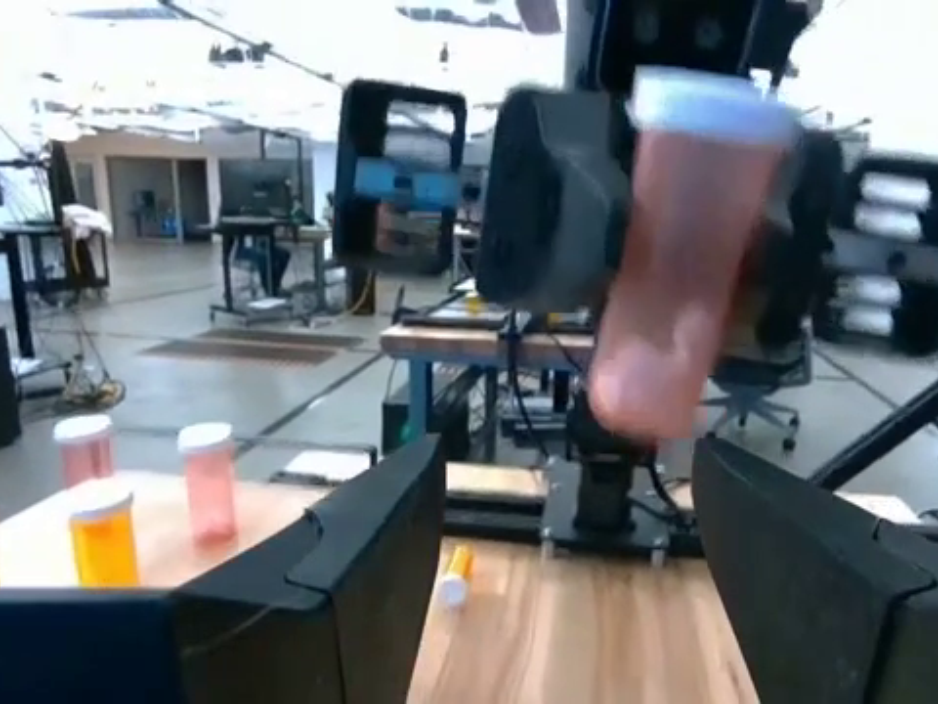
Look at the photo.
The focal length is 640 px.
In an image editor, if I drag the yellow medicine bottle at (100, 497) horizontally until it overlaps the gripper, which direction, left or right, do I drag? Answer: Right.
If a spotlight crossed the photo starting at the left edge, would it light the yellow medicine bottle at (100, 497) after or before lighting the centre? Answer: Before.
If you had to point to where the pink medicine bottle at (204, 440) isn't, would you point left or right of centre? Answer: Right.
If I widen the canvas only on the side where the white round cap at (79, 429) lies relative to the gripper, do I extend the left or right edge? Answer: Left.
